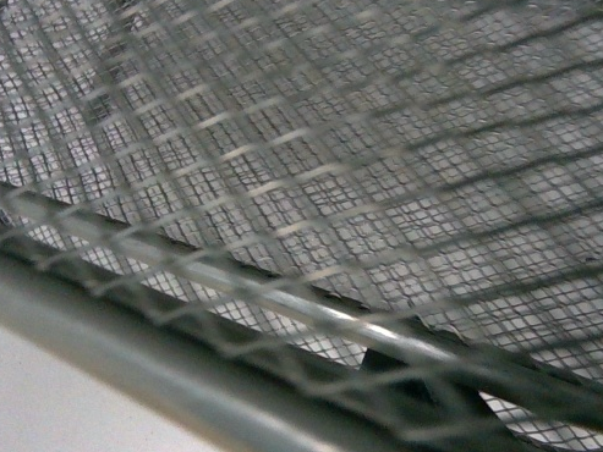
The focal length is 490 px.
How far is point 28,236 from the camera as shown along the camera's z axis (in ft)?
0.33

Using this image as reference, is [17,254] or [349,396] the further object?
[17,254]

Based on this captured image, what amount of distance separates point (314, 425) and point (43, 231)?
0.07 metres

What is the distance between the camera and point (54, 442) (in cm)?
22.4

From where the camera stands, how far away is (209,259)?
0.307 feet

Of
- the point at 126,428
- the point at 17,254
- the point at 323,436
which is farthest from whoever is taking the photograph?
the point at 126,428

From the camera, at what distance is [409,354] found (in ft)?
0.27

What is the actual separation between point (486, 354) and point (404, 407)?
0.054ft

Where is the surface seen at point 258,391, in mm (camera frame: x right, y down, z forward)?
(-6, 24, 73)

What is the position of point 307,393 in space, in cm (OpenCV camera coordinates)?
(0.1, 2.5, 7.3)

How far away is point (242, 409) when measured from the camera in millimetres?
72

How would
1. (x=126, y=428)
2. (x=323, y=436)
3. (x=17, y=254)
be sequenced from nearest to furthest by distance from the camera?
(x=323, y=436) < (x=17, y=254) < (x=126, y=428)

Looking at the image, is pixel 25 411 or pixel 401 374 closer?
pixel 401 374

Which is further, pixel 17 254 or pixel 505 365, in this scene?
pixel 17 254

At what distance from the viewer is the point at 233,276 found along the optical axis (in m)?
0.09

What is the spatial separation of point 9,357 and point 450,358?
0.24 meters

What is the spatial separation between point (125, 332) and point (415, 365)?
0.05 meters

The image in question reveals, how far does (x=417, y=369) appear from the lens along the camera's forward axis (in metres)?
0.08

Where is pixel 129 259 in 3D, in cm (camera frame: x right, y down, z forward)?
(-3.4, 0.7, 9.8)

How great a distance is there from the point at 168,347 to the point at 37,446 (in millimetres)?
193

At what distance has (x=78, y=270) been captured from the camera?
93 millimetres

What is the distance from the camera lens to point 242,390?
2.89 inches
